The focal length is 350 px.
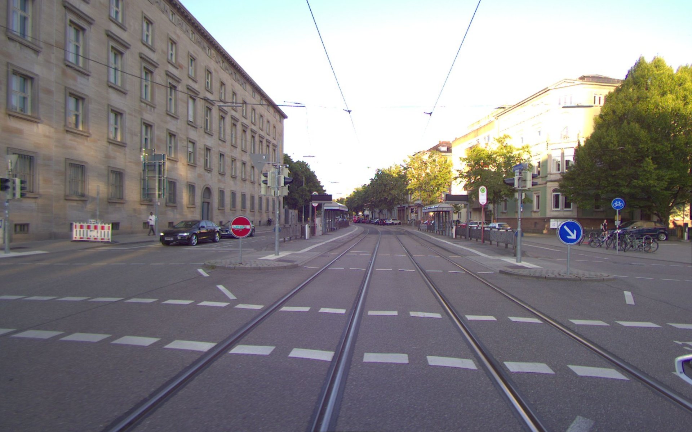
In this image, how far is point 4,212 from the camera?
1842cm

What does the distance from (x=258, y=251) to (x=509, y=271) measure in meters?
9.70

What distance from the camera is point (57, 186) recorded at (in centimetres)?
2133

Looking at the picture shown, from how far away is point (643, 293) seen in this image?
736cm

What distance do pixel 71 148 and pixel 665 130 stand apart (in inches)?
1736

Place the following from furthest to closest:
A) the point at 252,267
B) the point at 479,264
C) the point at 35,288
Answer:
1. the point at 479,264
2. the point at 252,267
3. the point at 35,288

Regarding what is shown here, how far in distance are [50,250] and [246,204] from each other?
3432 centimetres

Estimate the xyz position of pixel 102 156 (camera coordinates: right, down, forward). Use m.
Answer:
(-17.15, -4.17, 24.77)

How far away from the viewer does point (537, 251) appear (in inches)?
668

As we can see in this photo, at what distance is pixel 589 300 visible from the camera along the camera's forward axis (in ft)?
22.1

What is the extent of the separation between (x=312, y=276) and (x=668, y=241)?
2773 cm

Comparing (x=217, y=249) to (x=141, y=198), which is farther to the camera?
(x=141, y=198)

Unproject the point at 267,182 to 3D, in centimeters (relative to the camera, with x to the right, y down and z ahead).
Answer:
(-311, -132, 1353)

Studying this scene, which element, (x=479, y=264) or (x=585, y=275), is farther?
(x=479, y=264)

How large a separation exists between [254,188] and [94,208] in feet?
98.2

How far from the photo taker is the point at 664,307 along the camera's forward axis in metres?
6.18

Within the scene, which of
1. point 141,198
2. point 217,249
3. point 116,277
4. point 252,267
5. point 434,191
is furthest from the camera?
point 434,191

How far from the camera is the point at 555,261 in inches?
496

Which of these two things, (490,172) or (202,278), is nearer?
(202,278)

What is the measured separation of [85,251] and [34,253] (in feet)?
6.15

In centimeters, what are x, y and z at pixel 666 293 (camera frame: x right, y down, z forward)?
(658, 149, 734)

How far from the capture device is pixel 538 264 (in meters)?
11.4

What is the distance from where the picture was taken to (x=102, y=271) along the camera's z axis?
381 inches
